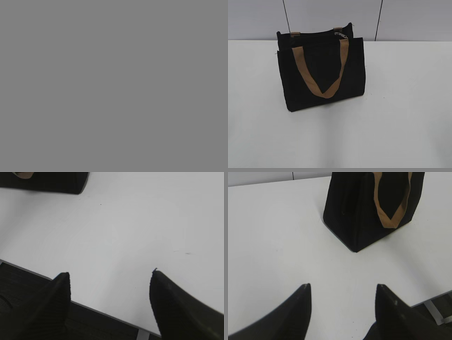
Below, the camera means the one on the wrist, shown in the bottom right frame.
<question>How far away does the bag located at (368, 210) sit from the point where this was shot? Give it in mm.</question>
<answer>391 mm</answer>
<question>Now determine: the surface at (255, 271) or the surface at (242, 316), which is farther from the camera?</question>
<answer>The surface at (255, 271)</answer>
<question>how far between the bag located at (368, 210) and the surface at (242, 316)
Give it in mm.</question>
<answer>334 mm</answer>
